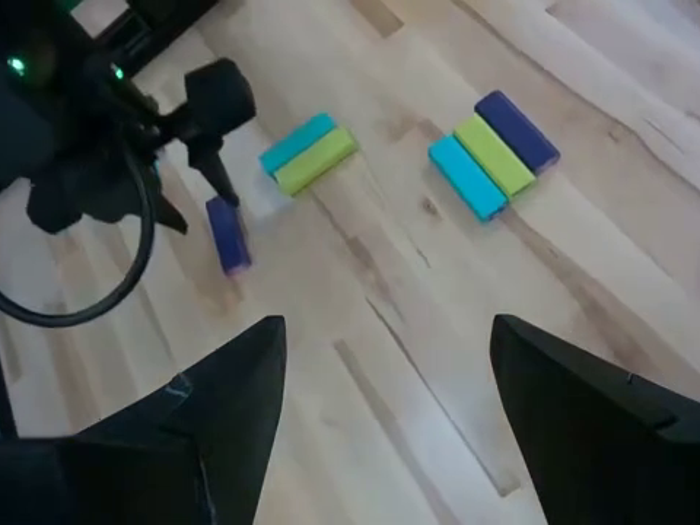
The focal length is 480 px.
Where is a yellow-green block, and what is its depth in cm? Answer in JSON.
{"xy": [336, 146], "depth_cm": 41.3}
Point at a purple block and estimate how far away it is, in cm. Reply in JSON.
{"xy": [498, 110], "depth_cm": 37.1}
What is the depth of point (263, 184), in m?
0.445
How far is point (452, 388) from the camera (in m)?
0.337
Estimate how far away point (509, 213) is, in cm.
35.9
